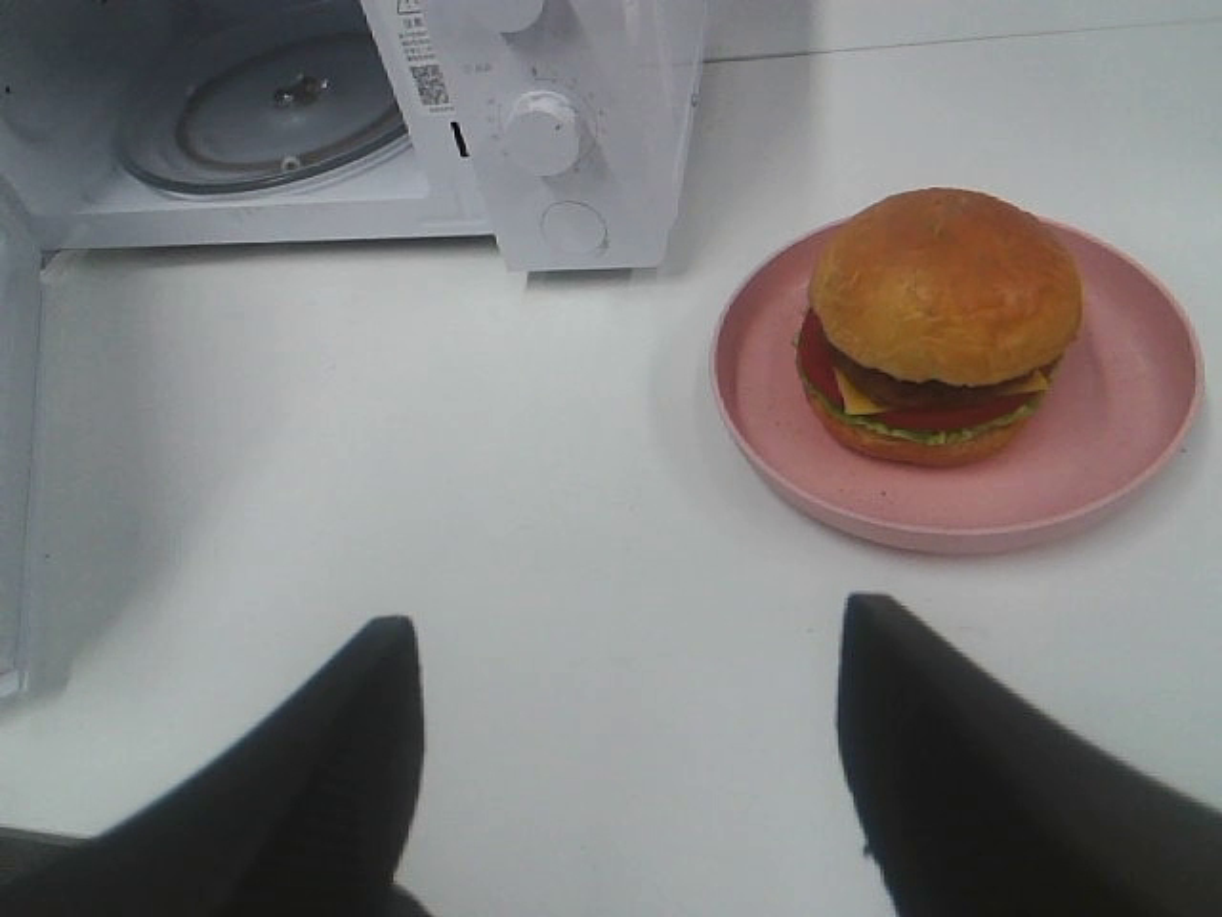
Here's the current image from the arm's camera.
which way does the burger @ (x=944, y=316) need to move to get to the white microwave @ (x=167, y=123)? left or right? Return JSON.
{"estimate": "left"}
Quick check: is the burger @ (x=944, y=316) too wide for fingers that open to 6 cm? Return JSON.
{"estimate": true}
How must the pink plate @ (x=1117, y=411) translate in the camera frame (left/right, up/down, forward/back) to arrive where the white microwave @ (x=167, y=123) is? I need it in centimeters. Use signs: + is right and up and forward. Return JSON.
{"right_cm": -50.8, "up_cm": 19.0, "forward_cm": 20.8}
